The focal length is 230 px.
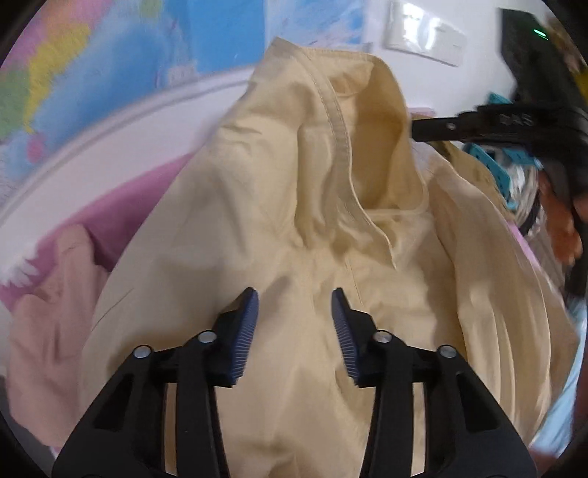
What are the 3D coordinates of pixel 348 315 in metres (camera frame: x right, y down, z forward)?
(0.022, 0.031, 0.088)

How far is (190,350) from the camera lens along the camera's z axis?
6.3 cm

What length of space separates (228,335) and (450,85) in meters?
0.553

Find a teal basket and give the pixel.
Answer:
[493, 166]

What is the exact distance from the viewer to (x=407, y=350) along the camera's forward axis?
0.062m

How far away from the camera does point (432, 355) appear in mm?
61

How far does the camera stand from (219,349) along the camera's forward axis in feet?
0.222

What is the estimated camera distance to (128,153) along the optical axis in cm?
17.0

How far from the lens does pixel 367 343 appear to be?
7.0cm

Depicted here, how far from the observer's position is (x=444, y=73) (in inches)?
10.82

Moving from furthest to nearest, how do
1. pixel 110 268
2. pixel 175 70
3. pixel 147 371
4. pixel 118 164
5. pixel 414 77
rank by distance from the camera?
pixel 414 77, pixel 110 268, pixel 118 164, pixel 175 70, pixel 147 371

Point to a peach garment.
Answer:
(52, 324)

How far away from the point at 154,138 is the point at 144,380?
0.215 metres

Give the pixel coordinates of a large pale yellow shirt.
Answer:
[294,206]

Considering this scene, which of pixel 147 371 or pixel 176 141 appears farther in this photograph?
pixel 176 141

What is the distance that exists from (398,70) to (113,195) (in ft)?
1.360

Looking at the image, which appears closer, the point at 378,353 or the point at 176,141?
the point at 378,353

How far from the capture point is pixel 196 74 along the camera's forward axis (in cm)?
15.1

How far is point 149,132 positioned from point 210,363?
213mm

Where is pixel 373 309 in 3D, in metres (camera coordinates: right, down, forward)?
(0.067, 0.059, 0.181)
